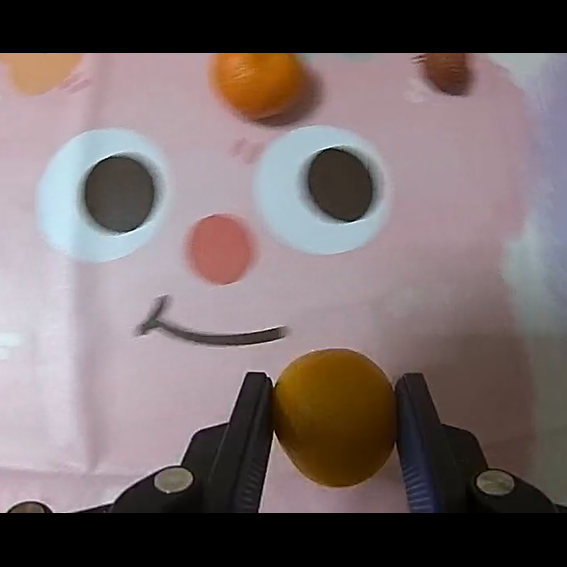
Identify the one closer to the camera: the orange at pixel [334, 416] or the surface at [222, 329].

The orange at pixel [334, 416]

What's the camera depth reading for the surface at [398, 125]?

Roughly 26.2 centimeters

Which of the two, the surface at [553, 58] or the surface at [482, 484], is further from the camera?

The surface at [553, 58]

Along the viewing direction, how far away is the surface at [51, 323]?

Roughly 22.2 centimeters

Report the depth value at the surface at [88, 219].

Roughly 23.1 centimeters

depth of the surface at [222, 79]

Roughly 22.4 centimeters

